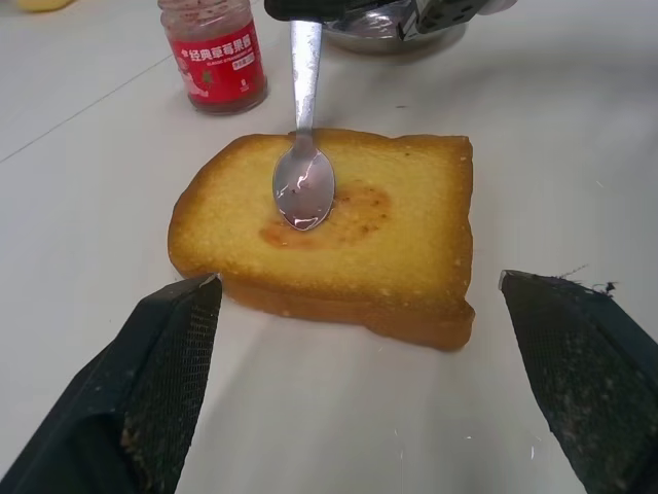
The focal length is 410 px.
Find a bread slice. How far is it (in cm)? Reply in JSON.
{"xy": [385, 267], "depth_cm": 15.4}
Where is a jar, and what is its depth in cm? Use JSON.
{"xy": [211, 33], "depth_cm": 24.7}
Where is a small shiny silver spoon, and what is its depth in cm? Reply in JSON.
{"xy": [304, 180], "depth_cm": 17.7}
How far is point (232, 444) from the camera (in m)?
0.147
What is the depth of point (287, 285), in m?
0.160
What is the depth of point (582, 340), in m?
0.070
